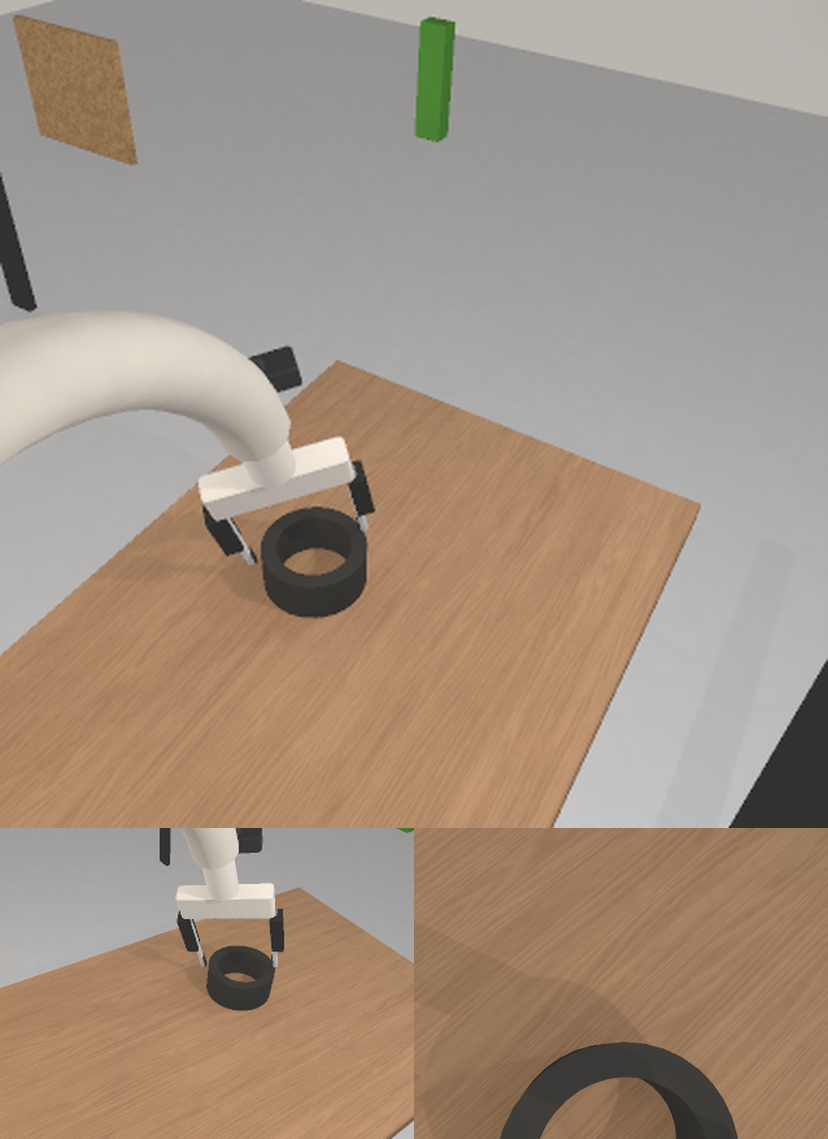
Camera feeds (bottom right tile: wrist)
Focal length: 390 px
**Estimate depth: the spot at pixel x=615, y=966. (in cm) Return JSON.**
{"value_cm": 22.5}

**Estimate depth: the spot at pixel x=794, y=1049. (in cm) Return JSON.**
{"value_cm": 23.5}

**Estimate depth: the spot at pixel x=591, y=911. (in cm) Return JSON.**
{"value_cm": 22.8}

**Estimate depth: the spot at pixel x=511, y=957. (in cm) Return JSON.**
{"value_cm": 21.6}

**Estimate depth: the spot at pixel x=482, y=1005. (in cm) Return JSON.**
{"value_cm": 20.9}

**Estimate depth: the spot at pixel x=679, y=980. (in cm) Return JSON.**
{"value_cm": 23.0}

